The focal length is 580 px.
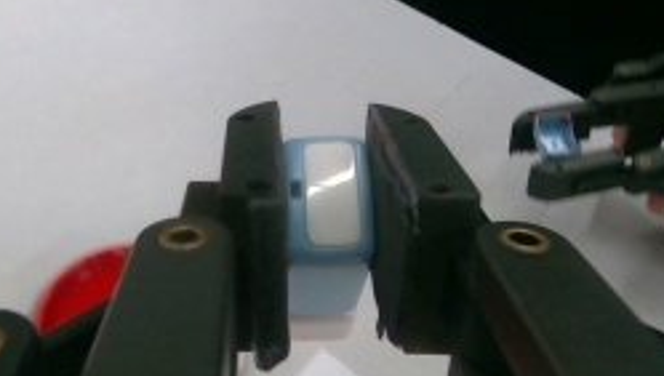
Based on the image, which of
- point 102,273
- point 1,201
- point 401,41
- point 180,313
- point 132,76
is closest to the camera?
point 180,313

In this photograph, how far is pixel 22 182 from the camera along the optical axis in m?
0.251

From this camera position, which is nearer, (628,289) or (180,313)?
(180,313)

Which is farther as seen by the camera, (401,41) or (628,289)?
(401,41)

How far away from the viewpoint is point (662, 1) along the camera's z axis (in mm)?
714

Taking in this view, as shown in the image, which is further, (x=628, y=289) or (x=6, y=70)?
(x=628, y=289)

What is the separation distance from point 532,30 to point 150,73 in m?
0.597

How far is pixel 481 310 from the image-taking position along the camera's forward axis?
78mm

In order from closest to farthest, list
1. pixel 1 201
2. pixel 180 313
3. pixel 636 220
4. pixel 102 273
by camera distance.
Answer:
1. pixel 180 313
2. pixel 102 273
3. pixel 1 201
4. pixel 636 220

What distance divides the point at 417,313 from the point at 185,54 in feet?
1.010

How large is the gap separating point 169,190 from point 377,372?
128 mm

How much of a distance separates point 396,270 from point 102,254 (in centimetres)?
16.4

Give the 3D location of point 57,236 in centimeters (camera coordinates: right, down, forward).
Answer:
(-11.8, 2.0, 23.8)

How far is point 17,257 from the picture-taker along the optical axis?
224 mm

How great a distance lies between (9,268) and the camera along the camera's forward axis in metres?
0.220

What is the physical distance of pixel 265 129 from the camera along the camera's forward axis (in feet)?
0.341

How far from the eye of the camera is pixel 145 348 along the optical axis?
57 millimetres

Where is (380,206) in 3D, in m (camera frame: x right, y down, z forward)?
(0.008, 0.003, 0.099)

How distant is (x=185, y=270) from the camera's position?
0.070m

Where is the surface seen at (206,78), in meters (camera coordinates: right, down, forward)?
(-0.077, -0.066, 0.349)

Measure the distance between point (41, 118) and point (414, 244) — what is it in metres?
0.258

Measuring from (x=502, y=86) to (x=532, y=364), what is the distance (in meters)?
0.423

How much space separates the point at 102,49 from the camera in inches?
13.30
